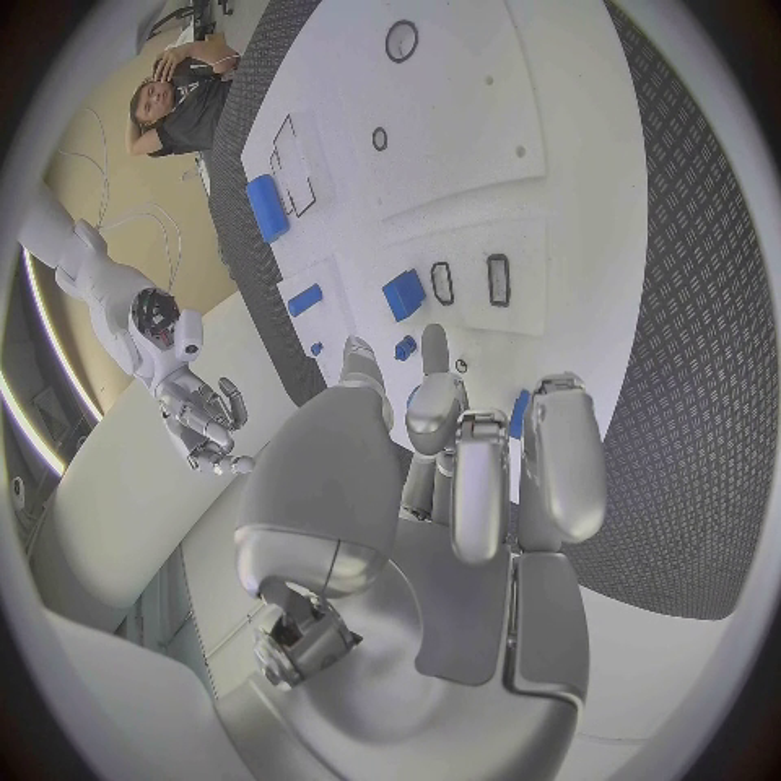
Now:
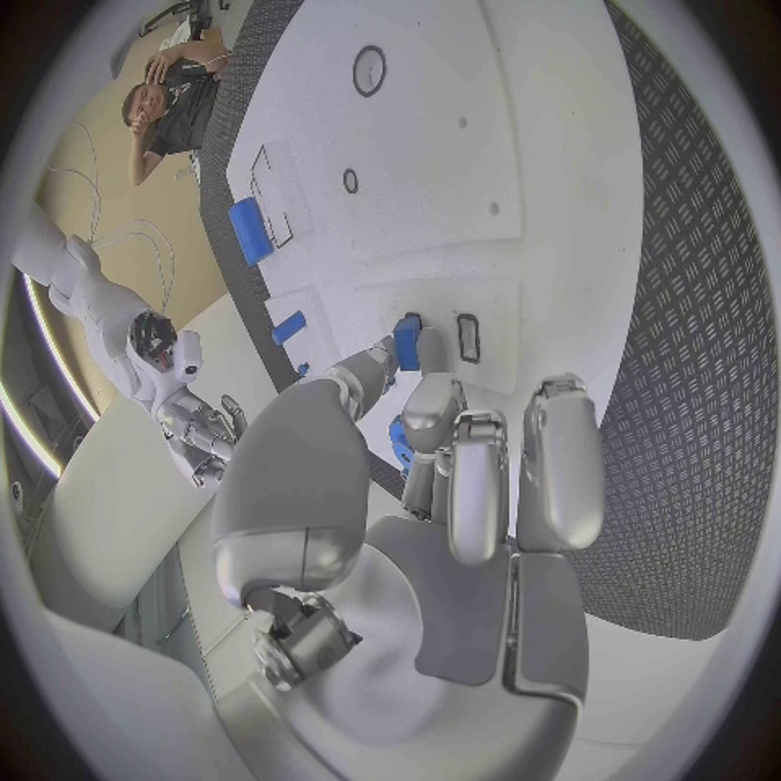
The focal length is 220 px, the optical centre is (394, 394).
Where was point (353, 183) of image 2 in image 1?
[383, 140]
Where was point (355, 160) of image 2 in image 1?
[385, 119]
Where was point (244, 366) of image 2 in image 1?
[250, 366]
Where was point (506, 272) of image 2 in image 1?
[533, 212]
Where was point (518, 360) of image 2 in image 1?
[546, 301]
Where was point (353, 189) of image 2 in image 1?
[382, 146]
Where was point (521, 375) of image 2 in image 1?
[550, 317]
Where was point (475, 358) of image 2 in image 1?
[505, 301]
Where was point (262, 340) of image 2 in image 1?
[271, 330]
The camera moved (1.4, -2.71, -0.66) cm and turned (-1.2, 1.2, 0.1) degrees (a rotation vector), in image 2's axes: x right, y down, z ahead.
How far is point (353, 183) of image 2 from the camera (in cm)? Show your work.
Same point in image 1: (383, 140)
Lens distortion: too large to triangulate
Estimated depth ≈ 10.2 cm
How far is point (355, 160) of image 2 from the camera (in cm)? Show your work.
Same point in image 1: (385, 119)
Lens distortion: too large to triangulate
Estimated depth ≈ 9.3 cm
